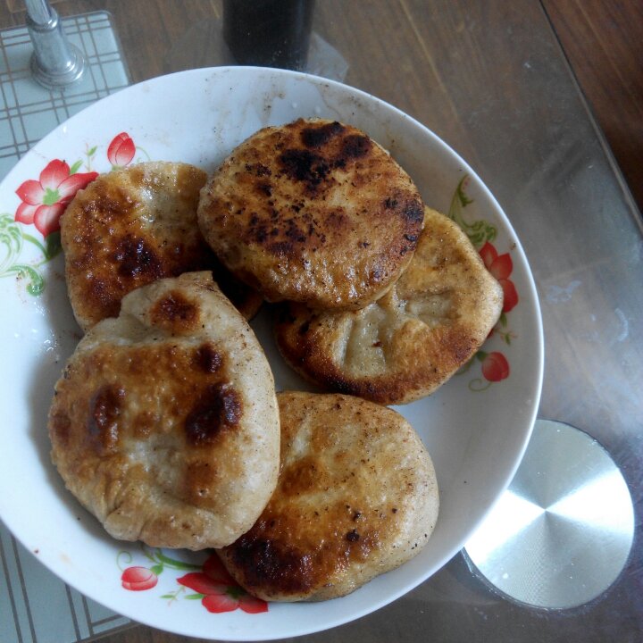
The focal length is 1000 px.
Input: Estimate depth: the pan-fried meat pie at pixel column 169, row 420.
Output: 35.0 centimeters
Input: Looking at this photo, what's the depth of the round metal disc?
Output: 45.0 centimeters
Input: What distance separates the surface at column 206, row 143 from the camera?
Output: 42.0 centimeters
